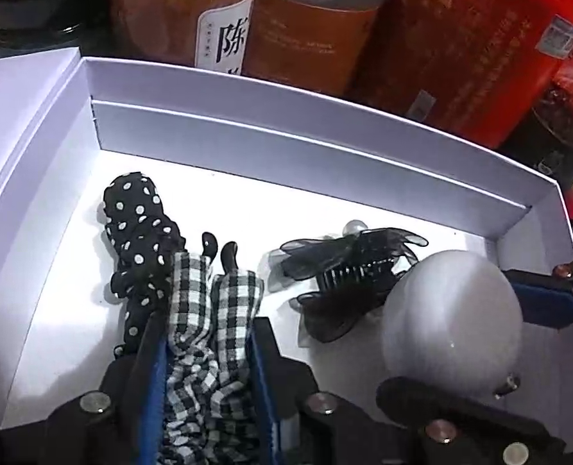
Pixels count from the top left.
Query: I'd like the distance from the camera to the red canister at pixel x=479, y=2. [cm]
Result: ~12.8 centimetres
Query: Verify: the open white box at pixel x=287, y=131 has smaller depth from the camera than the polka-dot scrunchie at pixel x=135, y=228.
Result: no
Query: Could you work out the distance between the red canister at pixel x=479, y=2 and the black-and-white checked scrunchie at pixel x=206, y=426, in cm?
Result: ~18.0 centimetres
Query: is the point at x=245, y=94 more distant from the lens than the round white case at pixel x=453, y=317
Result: yes
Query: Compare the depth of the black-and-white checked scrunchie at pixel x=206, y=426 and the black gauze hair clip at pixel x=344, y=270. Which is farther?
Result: the black gauze hair clip
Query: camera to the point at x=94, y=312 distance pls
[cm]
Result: ~13.6 centimetres
